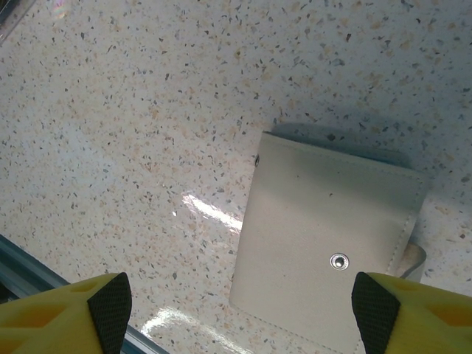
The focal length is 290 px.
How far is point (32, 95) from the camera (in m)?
0.221
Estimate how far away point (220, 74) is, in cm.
16.4
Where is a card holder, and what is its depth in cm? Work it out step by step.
Location: (324, 251)
Edges: (244, 220), (425, 259)
Size in pixels = √((425 − 244)² + (259 − 220)²) = 185 px
Actual size ≈ 9.2 cm
Depth = focal length × actual size / size in pixels = 290 × 9.2 / 185 = 14.4 cm
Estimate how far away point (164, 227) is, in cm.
19.7
